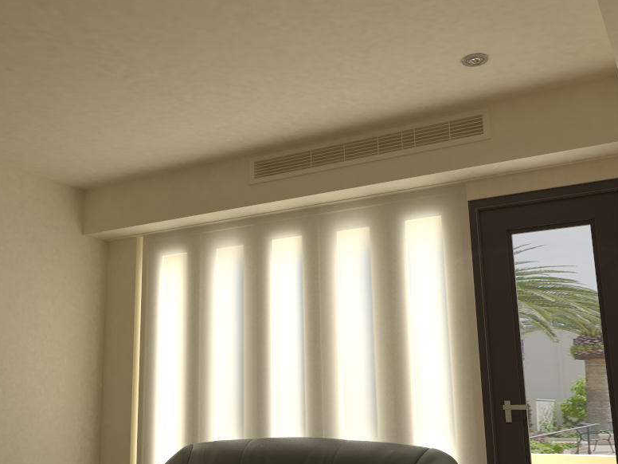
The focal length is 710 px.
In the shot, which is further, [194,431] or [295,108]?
[194,431]

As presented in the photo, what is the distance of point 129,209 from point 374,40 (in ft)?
9.83

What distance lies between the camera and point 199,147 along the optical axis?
519 centimetres

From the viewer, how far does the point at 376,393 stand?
483cm

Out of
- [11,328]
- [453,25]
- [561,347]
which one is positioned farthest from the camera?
[11,328]

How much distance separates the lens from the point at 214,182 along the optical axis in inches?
217

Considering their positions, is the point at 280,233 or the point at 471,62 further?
the point at 280,233

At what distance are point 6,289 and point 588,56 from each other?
14.3ft

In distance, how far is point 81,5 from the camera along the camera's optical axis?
3.29 meters

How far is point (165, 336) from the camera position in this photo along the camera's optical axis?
5.83 m

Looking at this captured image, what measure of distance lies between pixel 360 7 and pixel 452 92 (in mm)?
1182

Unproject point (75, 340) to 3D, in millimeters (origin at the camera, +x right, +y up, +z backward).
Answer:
(-1956, -910, -5899)

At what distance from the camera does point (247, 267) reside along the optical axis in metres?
5.55

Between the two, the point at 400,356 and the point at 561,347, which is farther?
the point at 400,356

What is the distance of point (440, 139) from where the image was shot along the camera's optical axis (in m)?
4.64

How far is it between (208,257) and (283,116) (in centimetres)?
161

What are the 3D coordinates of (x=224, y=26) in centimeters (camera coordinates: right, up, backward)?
(-42, 102, -351)

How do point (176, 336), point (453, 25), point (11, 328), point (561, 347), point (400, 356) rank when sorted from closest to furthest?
point (453, 25)
point (561, 347)
point (400, 356)
point (11, 328)
point (176, 336)

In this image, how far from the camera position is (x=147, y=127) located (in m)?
4.79

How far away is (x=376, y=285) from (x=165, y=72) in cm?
206

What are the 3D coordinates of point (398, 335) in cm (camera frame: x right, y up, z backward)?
(61, -71, -483)

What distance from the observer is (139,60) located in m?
3.85

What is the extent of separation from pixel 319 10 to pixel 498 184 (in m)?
1.92
